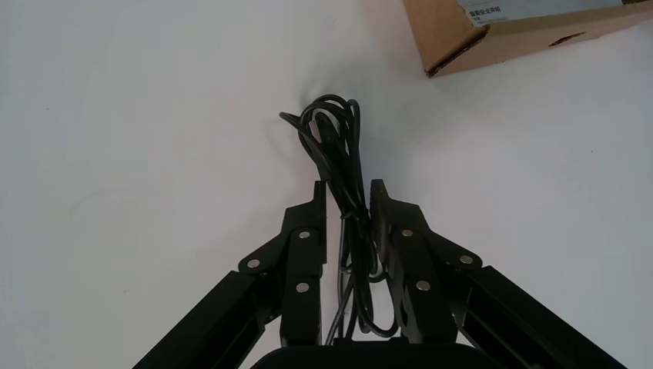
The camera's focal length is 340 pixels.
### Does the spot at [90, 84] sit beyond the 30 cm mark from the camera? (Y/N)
N

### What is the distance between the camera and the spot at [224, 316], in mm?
77 mm.

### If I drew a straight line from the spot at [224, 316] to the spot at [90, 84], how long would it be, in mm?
I get 153 mm.

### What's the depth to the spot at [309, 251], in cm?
The spot at [309, 251] sits about 10.0 cm away.

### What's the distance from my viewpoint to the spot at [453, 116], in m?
Approximately 0.218 m.

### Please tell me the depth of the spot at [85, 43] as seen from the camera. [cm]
Roughly 16.7 cm from the viewpoint.

